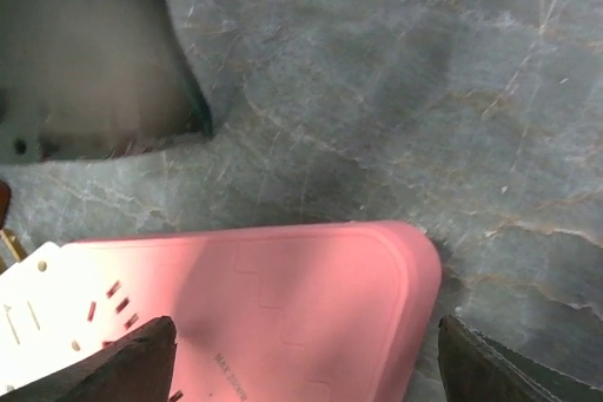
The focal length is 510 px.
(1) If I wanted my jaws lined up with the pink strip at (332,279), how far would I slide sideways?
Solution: right: 0.7 cm
